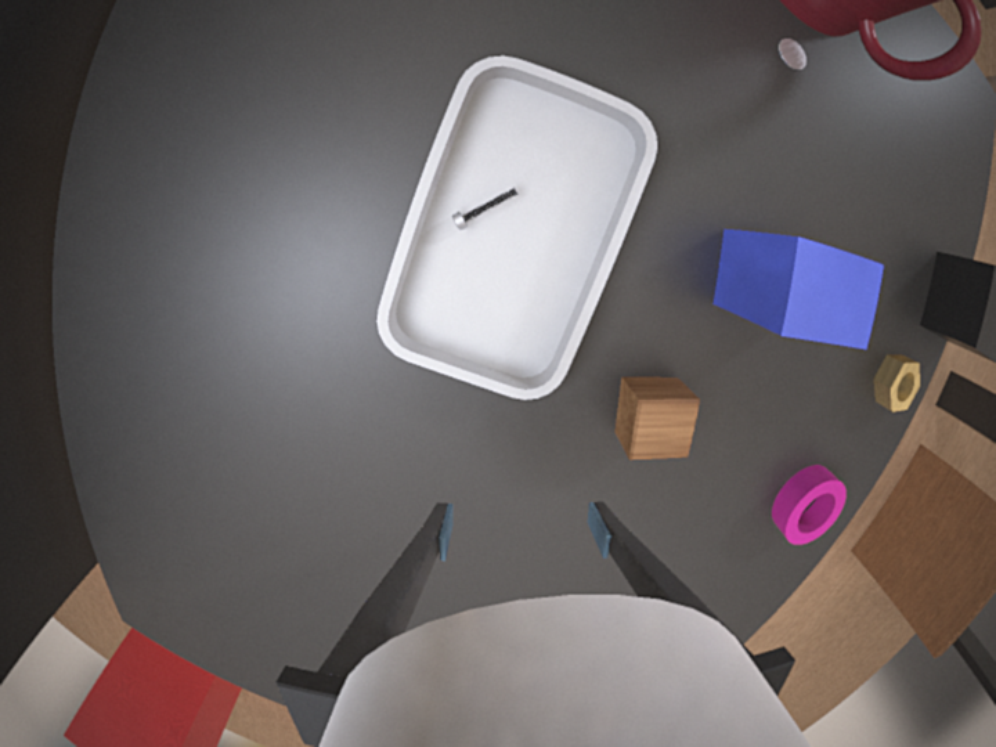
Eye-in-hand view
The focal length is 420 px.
The tray at (526, 248) — how far ahead of the fingertips along the approach axis? ~2.4 centimeters.
Relative to my fingertips, how far to the side is the block at (798, 287)? Right by 9.8 centimeters.
Would a 2.8 centimeters advance of the TCP along its approach vector fall short of the roll of tape at (800, 497)? Yes.
